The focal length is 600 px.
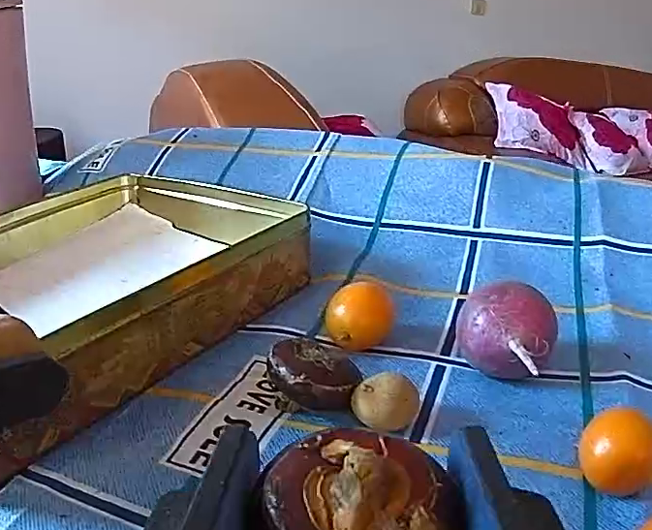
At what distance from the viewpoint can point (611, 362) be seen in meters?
0.296

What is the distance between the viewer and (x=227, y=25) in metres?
2.444

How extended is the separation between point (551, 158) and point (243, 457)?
7.963 feet

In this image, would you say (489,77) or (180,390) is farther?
(489,77)

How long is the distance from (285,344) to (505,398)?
11.0 cm

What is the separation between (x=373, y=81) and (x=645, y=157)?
1.351m

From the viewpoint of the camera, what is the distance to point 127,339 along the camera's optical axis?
0.268m

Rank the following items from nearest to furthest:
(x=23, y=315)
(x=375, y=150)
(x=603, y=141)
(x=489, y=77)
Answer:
(x=23, y=315)
(x=375, y=150)
(x=603, y=141)
(x=489, y=77)

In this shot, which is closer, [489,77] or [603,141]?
[603,141]

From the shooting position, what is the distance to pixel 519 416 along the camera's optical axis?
263mm

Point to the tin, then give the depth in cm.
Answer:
(147, 289), 27.4 cm

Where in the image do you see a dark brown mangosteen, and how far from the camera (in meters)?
[357,522], 0.090 meters

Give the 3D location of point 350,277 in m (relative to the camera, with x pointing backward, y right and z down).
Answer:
(-0.400, 0.016, 0.008)

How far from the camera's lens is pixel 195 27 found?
240.6 cm

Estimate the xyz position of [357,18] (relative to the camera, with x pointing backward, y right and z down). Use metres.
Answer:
(-2.608, 0.137, -1.148)

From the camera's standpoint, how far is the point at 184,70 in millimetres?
1626

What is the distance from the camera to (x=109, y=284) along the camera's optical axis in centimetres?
38.4

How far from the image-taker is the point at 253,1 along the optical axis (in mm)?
2440

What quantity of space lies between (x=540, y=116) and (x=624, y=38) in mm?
1327
